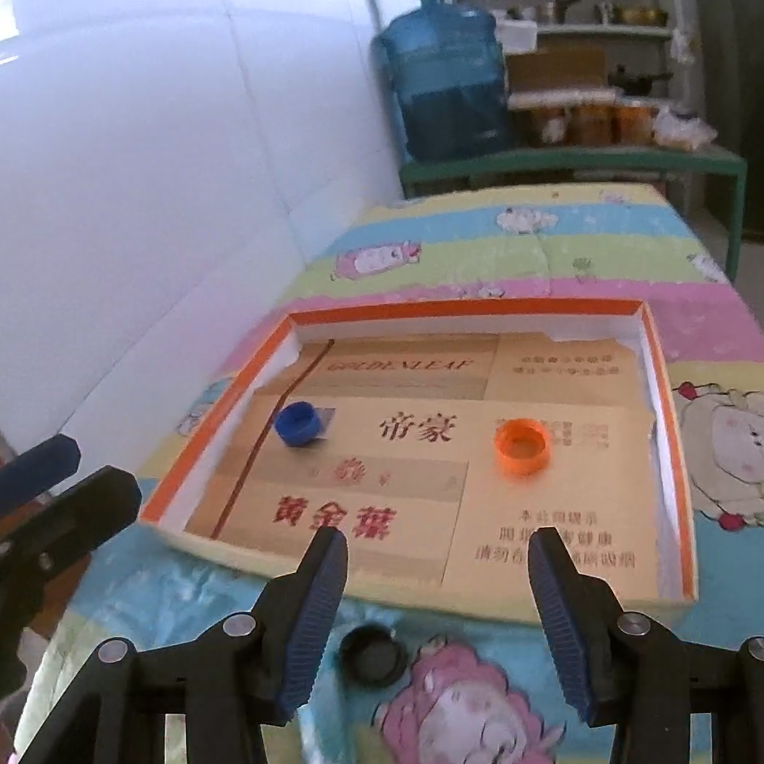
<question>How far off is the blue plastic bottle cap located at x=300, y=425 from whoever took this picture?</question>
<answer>11.2 in.</answer>
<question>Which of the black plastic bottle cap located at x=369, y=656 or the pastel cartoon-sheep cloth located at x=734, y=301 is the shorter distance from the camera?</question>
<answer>The black plastic bottle cap.</answer>
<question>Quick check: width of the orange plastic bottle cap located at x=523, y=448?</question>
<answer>1.2 in.</answer>
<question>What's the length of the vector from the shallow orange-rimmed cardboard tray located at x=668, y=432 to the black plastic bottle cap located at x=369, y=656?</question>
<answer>7.3 in.</answer>
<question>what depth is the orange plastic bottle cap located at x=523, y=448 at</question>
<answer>9.8 in.</answer>
